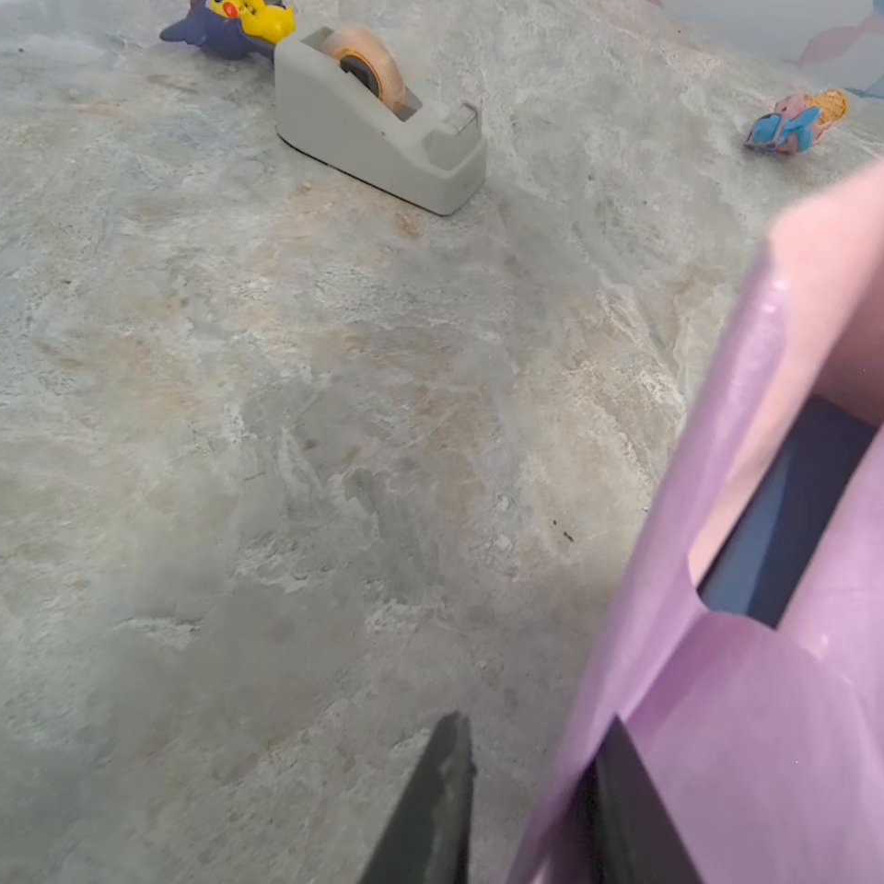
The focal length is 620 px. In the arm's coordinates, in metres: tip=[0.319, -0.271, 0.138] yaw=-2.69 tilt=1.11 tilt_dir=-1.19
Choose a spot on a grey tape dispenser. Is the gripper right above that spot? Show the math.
Grey tape dispenser: pixel (376, 121)
Going straight down, the gripper lands at: (528, 747)
Gap right in the image ≈ -0.068 m
Gap up in the image ≈ 0.294 m
Image right, in the arm's axes = (cos(yaw), sin(yaw)) = (cos(-2.69), sin(-2.69)) = (-0.900, -0.436)
Image up, in the arm's axes = (-sin(yaw), cos(yaw)) = (0.436, -0.900)
Move = gap right × image right + gap up × image up = -0.068 × (-0.900, -0.436) + 0.294 × (0.436, -0.900) = (0.189, -0.235) m
New position = tip + move = (0.319, -0.271) + (0.189, -0.235) = (0.508, -0.506) m
Distance to move = √(0.189² + (-0.235)²) = 0.302 m
Lined up (within 0.02 m)? 0.302 ≥ 0.02, so no
